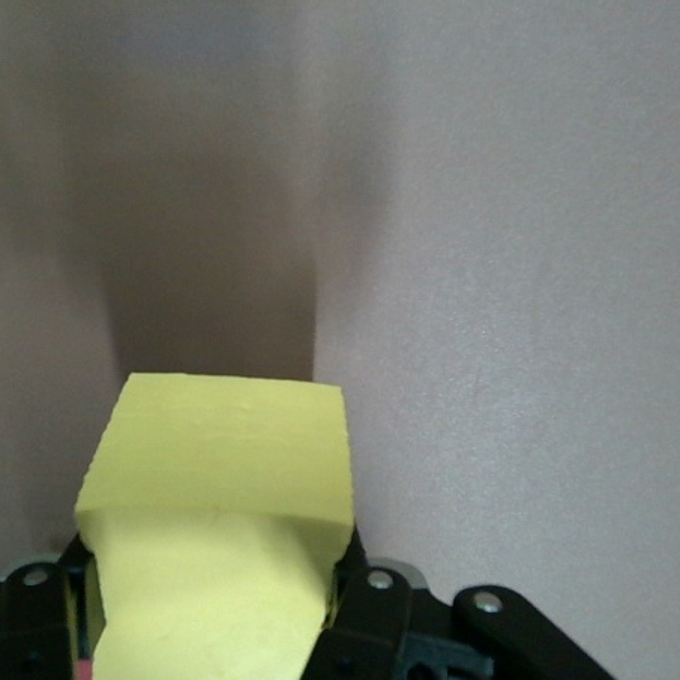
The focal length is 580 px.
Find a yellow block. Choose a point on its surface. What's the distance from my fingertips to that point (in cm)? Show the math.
Where the fingertips would meet: pixel (224, 546), depth ≈ 16.4 cm
Yellow block: pixel (215, 506), depth ≈ 12.4 cm
Ahead = object depth - fingertip depth = 12.4 - 16.4 = -4.0 cm
Right of the fingertips ≈ 0.1 cm
Down from the fingertips ≈ -2.4 cm
Straight-line distance = sqrt(ahead^2 + right^2 + down^2) = sqrt((-4.0)^2 + 0.1^2 + (-2.4)^2) = 4.7 cm
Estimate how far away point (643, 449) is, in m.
0.199
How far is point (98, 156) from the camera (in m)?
0.193
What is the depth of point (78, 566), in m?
0.123
